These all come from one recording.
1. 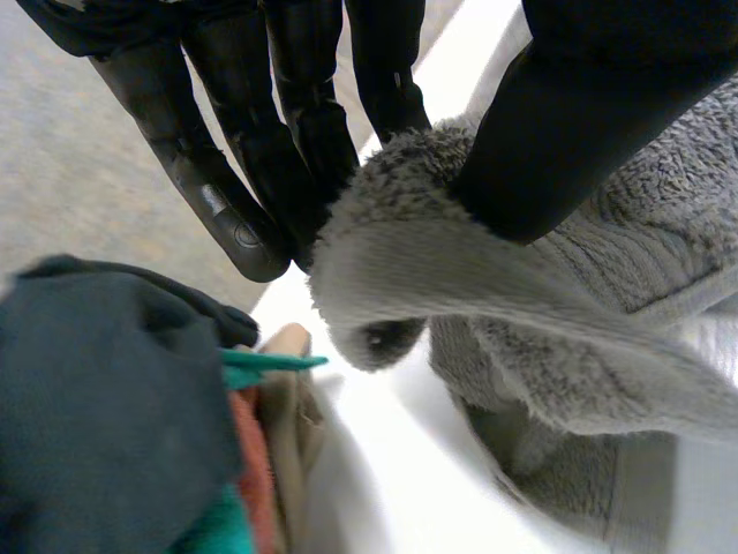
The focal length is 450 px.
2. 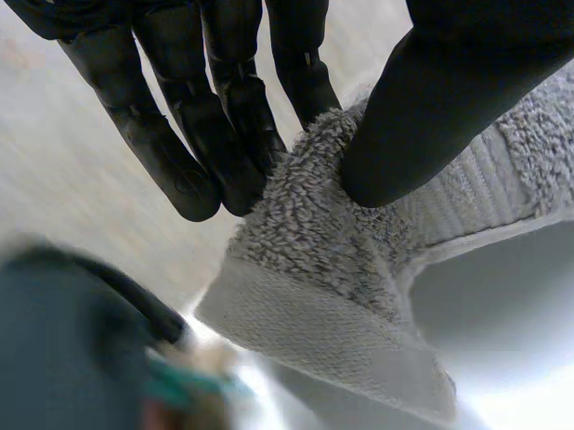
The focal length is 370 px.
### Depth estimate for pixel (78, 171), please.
approximately 18.9 inches

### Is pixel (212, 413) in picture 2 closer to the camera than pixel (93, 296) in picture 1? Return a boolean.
false

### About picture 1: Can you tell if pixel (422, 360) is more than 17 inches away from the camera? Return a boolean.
false

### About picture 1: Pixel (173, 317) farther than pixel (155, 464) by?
approximately 2.6 inches

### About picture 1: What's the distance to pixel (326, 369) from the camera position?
approximately 14.6 inches

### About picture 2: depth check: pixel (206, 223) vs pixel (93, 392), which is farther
pixel (206, 223)

